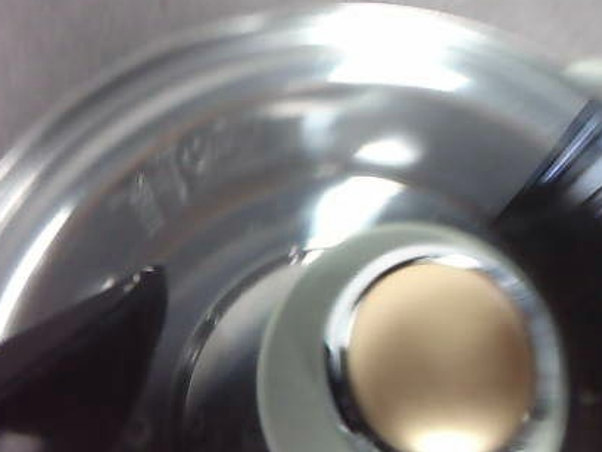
1. Where's the knob at (420, 359) relative to you, gripper frame, all three ways? Use inches.
right 0.2 / down 0.6 / back 0.2
